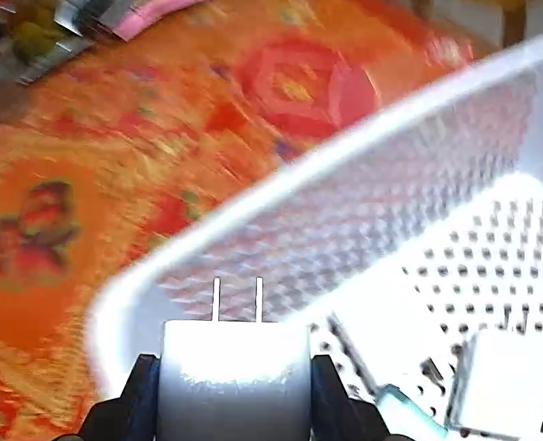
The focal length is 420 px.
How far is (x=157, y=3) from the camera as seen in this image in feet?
1.584

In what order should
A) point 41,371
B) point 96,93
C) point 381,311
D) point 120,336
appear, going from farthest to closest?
point 96,93 > point 41,371 > point 381,311 > point 120,336

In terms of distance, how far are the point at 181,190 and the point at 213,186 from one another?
0.097 feet

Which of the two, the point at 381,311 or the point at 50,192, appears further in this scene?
the point at 50,192

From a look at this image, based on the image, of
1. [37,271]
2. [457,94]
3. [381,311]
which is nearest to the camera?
[457,94]

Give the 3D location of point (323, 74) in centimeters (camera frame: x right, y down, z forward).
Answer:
(5.2, -14.3, 38.9)

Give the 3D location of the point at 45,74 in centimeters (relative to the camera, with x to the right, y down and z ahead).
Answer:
(-31.2, -21.5, 50.1)

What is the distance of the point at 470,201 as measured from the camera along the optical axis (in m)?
0.277

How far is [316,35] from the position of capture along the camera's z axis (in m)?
0.421

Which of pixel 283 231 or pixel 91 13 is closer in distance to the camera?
pixel 283 231

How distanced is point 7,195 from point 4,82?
0.180m

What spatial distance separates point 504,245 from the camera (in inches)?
10.34

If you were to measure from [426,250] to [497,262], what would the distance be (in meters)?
0.053

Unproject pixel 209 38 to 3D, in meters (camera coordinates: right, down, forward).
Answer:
(-0.069, -0.216, 0.454)

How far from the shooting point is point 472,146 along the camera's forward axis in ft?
0.753

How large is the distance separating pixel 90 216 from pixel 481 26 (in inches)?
63.92

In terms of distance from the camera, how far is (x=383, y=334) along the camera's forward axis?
0.225 metres

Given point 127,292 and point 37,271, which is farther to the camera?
point 37,271

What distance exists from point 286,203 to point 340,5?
0.366 meters

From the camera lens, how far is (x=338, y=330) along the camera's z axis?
0.261 meters

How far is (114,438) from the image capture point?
2.86 inches

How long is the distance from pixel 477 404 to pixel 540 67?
198 millimetres

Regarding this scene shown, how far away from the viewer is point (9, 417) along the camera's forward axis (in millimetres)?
277
